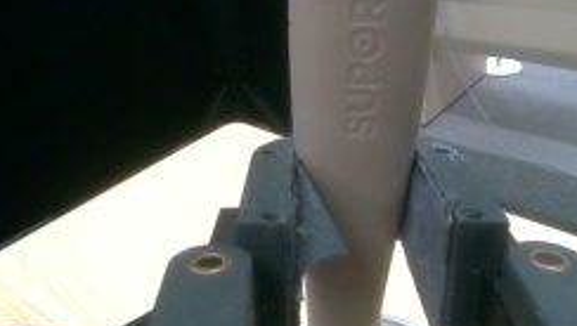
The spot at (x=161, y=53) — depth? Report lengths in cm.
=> 142.7
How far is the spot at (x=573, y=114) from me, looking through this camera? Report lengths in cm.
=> 191.1
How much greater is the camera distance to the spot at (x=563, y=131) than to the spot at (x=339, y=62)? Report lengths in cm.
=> 174.0
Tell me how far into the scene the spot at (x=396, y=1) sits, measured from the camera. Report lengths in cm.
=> 7.7
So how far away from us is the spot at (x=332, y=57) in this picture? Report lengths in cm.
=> 8.2
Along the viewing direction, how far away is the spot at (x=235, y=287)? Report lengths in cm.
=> 6.6
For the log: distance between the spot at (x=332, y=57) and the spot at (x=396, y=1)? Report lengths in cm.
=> 1.3
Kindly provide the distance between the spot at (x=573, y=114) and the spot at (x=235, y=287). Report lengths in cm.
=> 215.4
